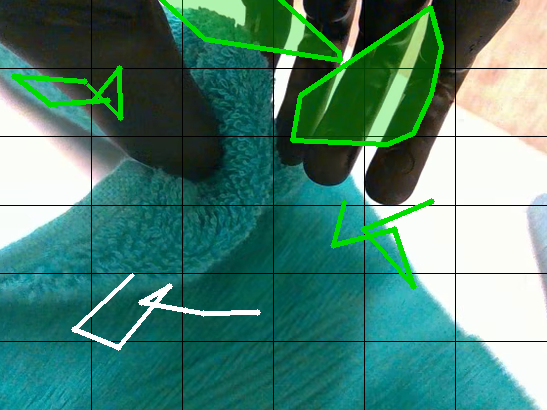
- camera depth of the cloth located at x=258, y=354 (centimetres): 13.8
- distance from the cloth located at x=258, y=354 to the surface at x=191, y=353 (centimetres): 2.3
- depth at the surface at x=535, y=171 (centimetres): 48.7
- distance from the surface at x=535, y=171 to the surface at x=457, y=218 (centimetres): 26.5
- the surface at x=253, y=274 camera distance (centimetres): 15.8
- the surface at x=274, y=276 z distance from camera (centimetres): 16.0
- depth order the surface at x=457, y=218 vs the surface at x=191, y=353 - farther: surface at x=457, y=218
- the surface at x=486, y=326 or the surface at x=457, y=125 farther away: surface at x=457, y=125
